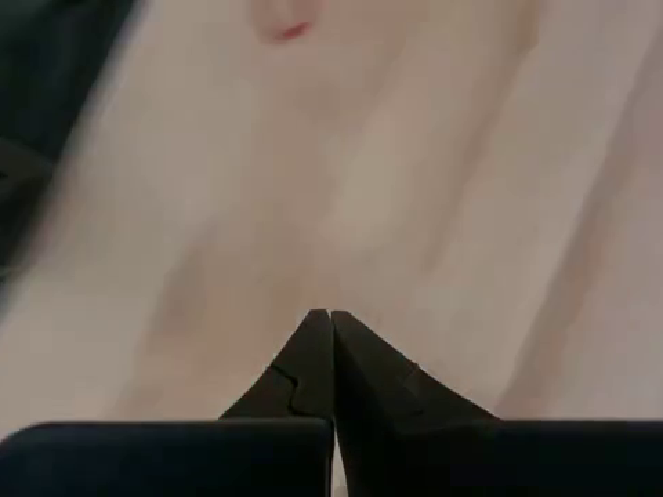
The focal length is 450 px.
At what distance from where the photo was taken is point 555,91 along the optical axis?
0.188m

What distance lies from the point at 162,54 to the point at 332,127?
0.074 meters

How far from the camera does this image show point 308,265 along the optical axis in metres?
0.176

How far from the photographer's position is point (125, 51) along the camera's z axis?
0.565 feet

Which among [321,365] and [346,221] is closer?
[321,365]

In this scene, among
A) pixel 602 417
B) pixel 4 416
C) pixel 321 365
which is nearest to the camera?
pixel 321 365

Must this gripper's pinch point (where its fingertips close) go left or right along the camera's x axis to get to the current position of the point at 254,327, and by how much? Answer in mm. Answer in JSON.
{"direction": "left", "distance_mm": 31}

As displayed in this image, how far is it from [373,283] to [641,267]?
0.353ft

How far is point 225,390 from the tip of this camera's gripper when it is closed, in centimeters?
8.2

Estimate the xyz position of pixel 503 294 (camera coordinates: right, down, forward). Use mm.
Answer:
(67, 18, 183)

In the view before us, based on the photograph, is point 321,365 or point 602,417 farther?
point 602,417

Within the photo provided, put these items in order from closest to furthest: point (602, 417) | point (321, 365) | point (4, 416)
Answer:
point (321, 365)
point (4, 416)
point (602, 417)

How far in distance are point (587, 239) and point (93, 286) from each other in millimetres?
196

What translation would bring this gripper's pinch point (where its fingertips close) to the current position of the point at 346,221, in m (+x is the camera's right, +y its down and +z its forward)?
(0.004, -0.030, 0.069)

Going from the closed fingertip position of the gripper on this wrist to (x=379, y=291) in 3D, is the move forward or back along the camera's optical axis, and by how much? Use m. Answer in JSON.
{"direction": "forward", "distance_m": 0.069}

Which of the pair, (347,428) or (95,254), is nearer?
(347,428)

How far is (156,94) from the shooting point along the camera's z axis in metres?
0.173

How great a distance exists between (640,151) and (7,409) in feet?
0.886

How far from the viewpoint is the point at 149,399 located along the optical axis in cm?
16.8

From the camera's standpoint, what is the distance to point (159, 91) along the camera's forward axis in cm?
17.3

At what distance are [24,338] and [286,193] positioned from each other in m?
0.117

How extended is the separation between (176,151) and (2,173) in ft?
0.196

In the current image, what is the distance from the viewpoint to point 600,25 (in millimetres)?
191

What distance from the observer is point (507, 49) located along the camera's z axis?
187mm

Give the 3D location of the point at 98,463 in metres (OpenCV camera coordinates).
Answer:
(-0.019, 0.017, 0.034)

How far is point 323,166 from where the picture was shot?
17.8 centimetres

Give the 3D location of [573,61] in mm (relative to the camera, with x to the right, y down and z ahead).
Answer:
(97, -75, 190)
